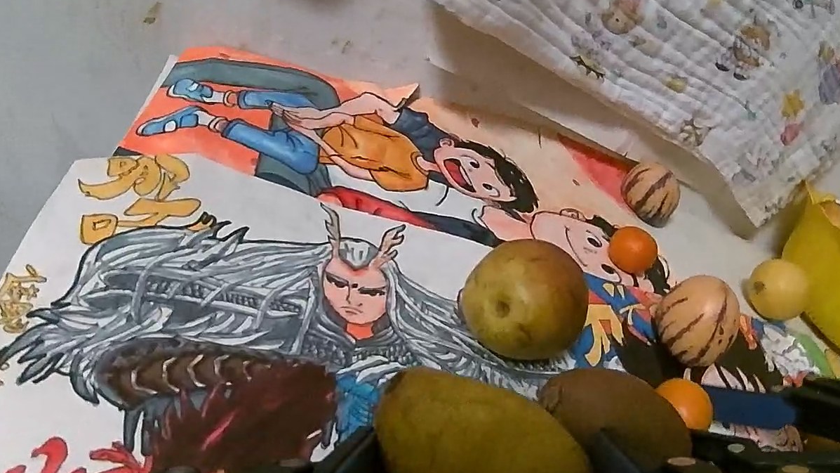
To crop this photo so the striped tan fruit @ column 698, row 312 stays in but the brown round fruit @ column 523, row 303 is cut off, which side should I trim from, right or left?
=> left
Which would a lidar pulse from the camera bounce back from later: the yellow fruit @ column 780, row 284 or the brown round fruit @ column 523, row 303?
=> the yellow fruit
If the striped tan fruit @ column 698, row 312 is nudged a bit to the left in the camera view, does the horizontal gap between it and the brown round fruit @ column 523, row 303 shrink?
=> yes
